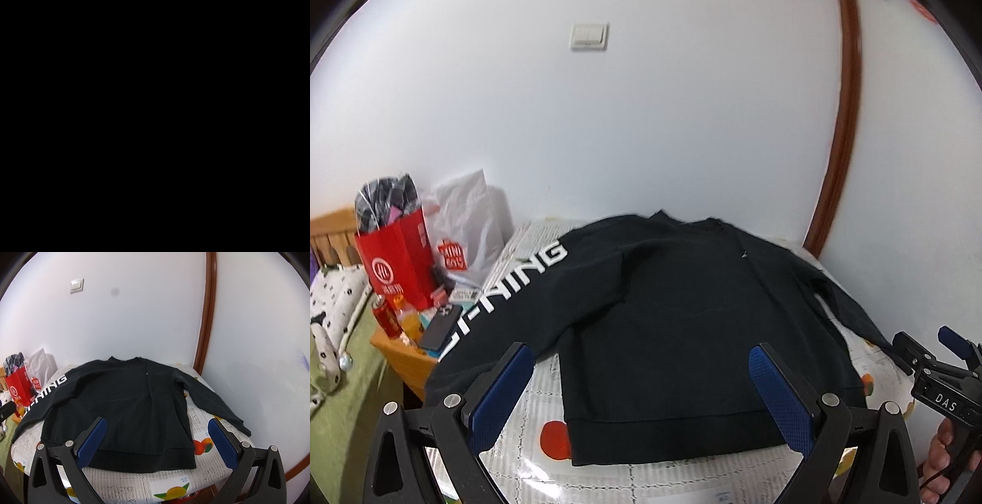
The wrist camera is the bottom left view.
How far into the scene is the point at (x=85, y=307), counting from the camera, in centimetres? Return JSON. Answer: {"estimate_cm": 49}
Depth of the point at (x=119, y=301) from the viewer, in centimetres? Return JSON. Answer: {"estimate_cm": 52}
Which is nearest the camera out of the point at (x=89, y=338) and the bench at (x=174, y=486)? Return JSON. Answer: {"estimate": "bench at (x=174, y=486)"}
